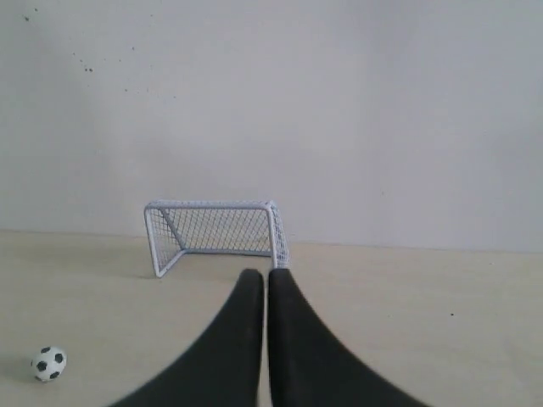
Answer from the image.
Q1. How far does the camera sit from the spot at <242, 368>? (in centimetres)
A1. 7cm

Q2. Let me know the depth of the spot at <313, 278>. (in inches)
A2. 25in

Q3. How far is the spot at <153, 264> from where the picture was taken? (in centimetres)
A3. 66cm

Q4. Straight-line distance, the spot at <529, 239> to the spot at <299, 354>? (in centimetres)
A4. 68cm

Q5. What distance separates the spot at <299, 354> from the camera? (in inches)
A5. 3in

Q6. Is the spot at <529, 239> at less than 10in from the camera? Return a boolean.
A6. False

